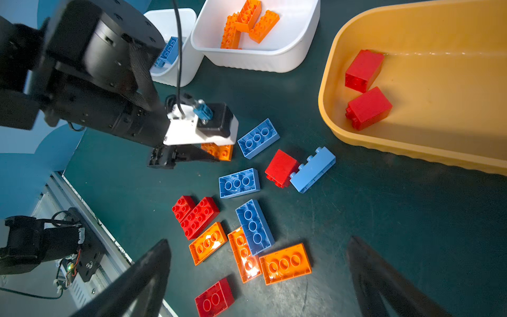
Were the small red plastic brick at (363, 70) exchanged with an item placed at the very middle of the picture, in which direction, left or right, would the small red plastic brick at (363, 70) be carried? left
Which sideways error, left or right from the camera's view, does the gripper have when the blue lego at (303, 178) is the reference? left
